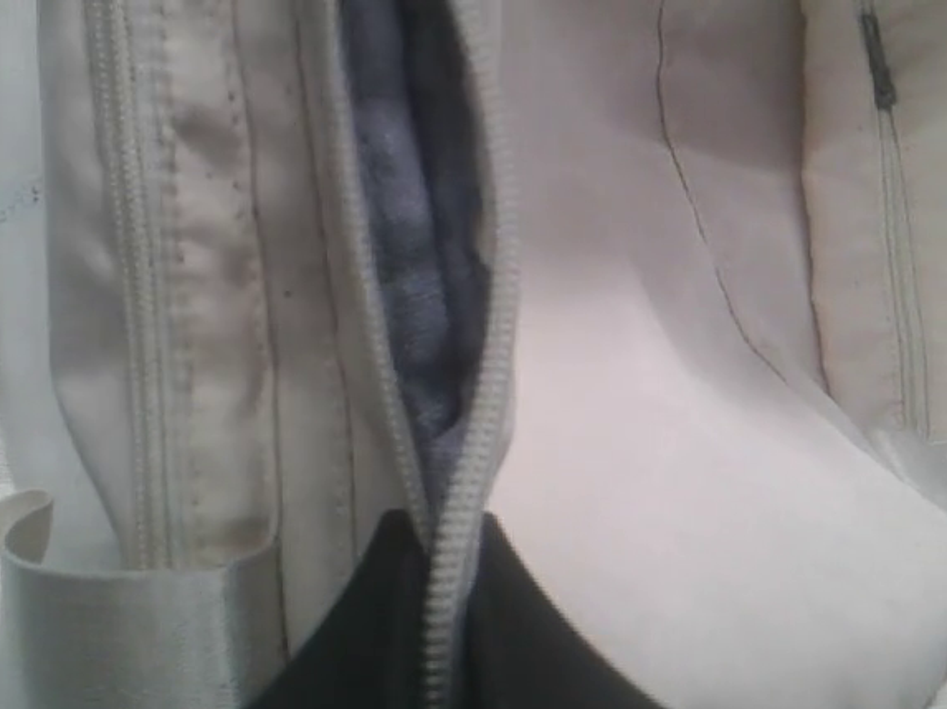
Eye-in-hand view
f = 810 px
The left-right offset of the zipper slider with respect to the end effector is 180 mm to the right.
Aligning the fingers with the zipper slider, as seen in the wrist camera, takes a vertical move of 87 mm up.
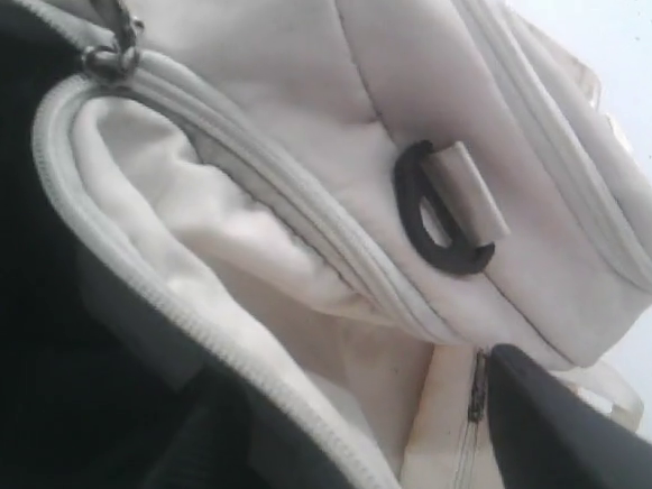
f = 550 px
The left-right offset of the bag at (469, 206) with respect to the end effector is 37 mm to the right.
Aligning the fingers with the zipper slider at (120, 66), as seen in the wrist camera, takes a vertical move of 67 mm up.
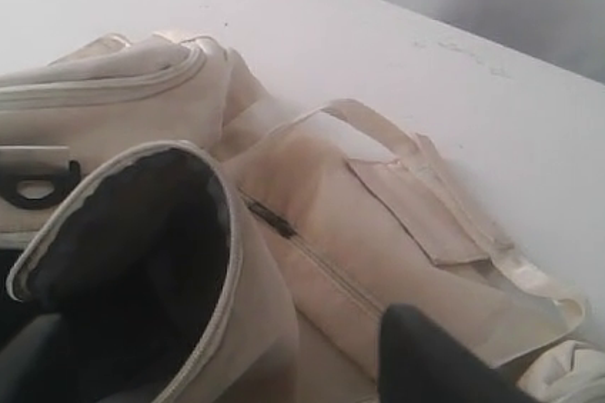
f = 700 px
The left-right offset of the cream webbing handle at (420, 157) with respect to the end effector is 160 mm to the right.
